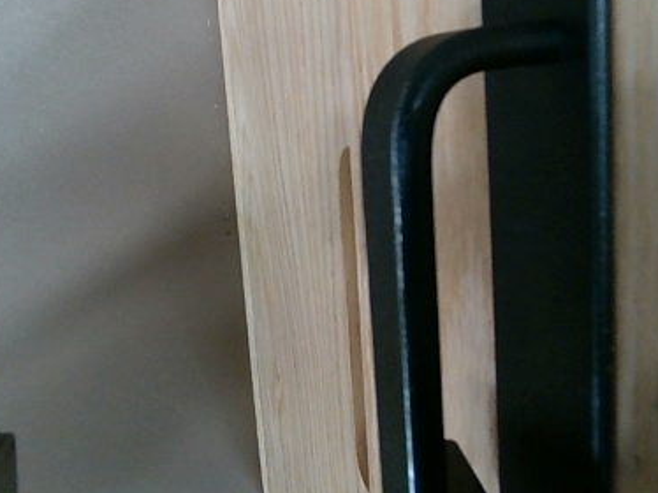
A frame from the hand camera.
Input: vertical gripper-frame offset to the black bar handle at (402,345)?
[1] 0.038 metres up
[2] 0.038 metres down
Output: 1
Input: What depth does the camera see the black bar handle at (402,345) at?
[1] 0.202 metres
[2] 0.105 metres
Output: 2
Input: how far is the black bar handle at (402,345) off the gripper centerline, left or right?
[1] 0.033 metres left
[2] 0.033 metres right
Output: 2
